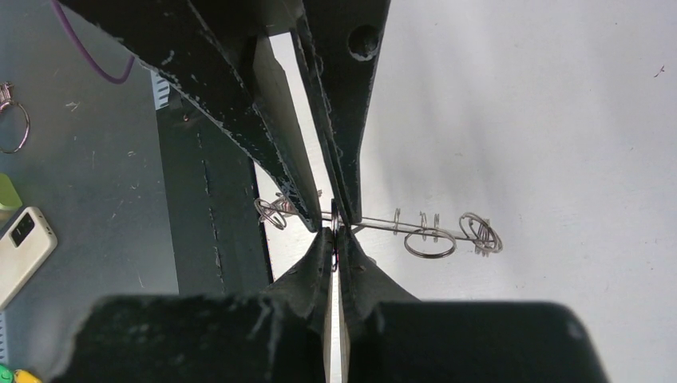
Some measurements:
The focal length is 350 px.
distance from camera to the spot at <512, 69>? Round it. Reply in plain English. From the lens, the spot at <512, 69> is about 0.34 meters away.
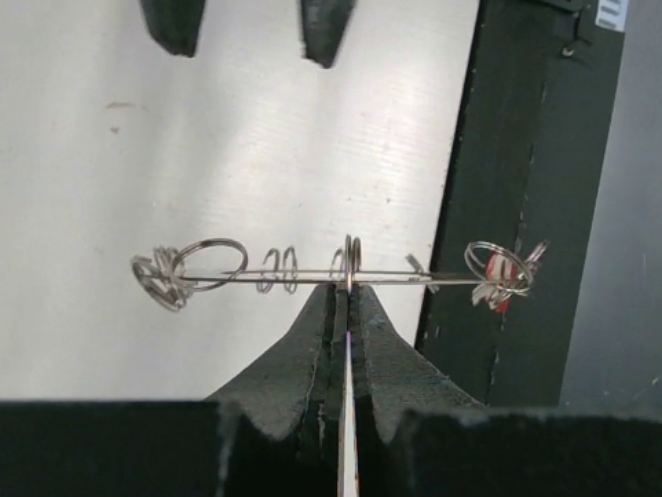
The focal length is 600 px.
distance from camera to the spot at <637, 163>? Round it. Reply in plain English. From the lens, the spot at <637, 163> is about 0.49 meters away.
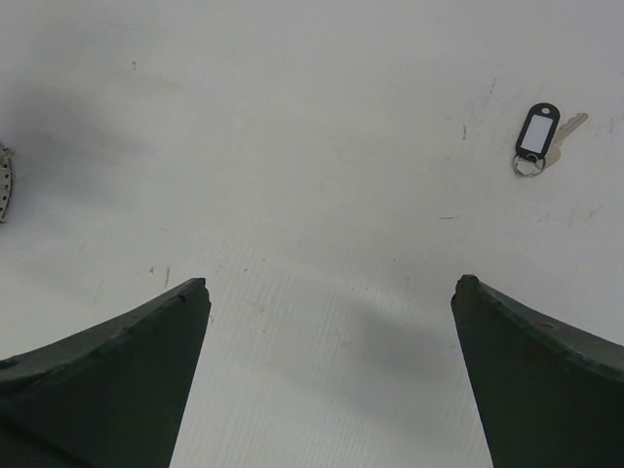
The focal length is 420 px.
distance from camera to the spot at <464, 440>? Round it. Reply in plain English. From the lens, the spot at <464, 440> is about 0.27 meters away.
